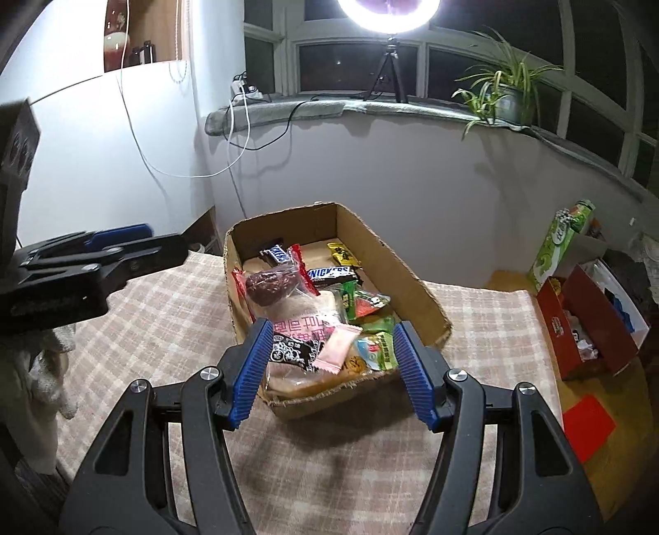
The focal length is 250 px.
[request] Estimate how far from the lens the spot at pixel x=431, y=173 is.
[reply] I'd say 579mm.
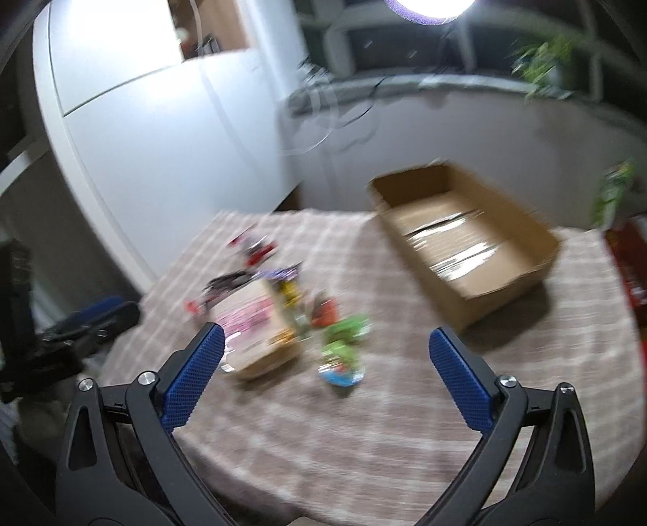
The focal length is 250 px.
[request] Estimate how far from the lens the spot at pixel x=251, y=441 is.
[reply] I'd say 176mm.
